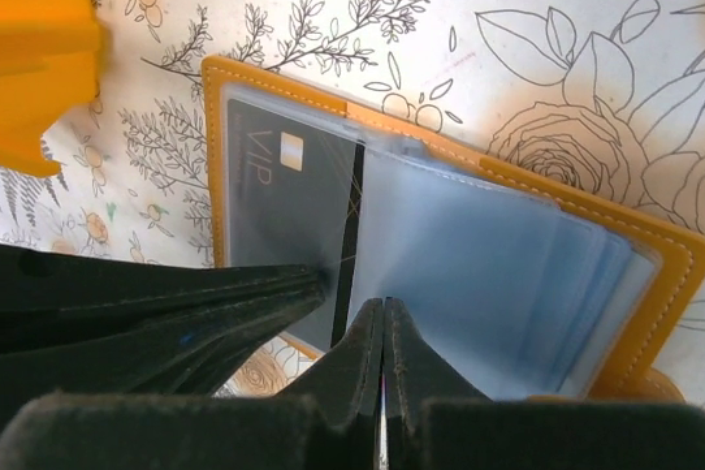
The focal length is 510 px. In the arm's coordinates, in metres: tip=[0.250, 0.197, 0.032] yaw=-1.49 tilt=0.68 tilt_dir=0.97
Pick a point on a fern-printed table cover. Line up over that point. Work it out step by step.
Fern-printed table cover: at (625, 61)
Where the gripper would land: (404, 293)
Error right in the image ≈ 0.049 m
Error up in the image ≈ 0.070 m
Image right, in the arm's axes = (cos(yaw), sin(yaw)) = (cos(-1.49), sin(-1.49)) = (0.081, -0.997)
Image up, in the arm's axes = (-sin(yaw), cos(yaw)) = (0.997, 0.081)
Move = error right × image right + error up × image up = 0.049 × (0.081, -0.997) + 0.070 × (0.997, 0.081) = (0.074, -0.043) m
Goal = tip + move = (0.250, 0.197) + (0.074, -0.043) = (0.324, 0.154) m
Length of the move = √(0.074² + (-0.043)²) = 0.086 m
Lined up before moving (within 0.02 m)? 0.086 ≥ 0.02, so no
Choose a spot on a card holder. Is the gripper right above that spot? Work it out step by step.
Card holder: at (670, 261)
Where the gripper would land: (404, 293)
Error right in the image ≈ 0.067 m
Error up in the image ≈ 0.027 m
Image right, in the arm's axes = (cos(yaw), sin(yaw)) = (cos(-1.49), sin(-1.49)) = (0.081, -0.997)
Image up, in the arm's axes = (-sin(yaw), cos(yaw)) = (0.997, 0.081)
Move = error right × image right + error up × image up = 0.067 × (0.081, -0.997) + 0.027 × (0.997, 0.081) = (0.032, -0.065) m
Goal = tip + move = (0.250, 0.197) + (0.032, -0.065) = (0.282, 0.132) m
Length of the move = √(0.032² + (-0.065)²) = 0.072 m
Lined up (within 0.02 m)? 0.072 ≥ 0.02, so no
